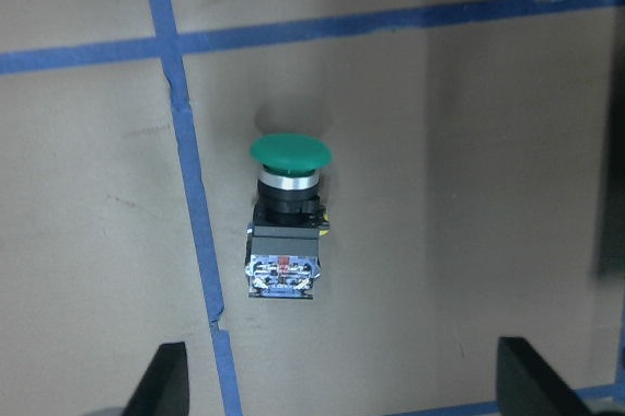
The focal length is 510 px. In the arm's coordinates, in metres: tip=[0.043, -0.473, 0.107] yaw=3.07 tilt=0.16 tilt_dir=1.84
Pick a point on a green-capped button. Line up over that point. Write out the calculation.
Green-capped button: at (287, 153)
Where the gripper would land: (315, 243)
Gap right in the picture ≈ -0.012 m
Gap up in the picture ≈ 0.044 m
Picture right, in the arm's axes = (cos(yaw), sin(yaw)) = (cos(3.07), sin(3.07)) = (-0.997, 0.072)
Picture up, in the arm's axes = (-sin(yaw), cos(yaw)) = (-0.072, -0.997)
Move = gap right × picture right + gap up × picture up = -0.012 × (-0.997, 0.072) + 0.044 × (-0.072, -0.997) = (0.009, -0.045) m
Goal = tip + move = (0.043, -0.473) + (0.009, -0.045) = (0.052, -0.518) m
Length of the move = √(0.009² + (-0.045)²) = 0.046 m
Lined up before moving (within 0.02 m)? 0.046 ≥ 0.02, so no
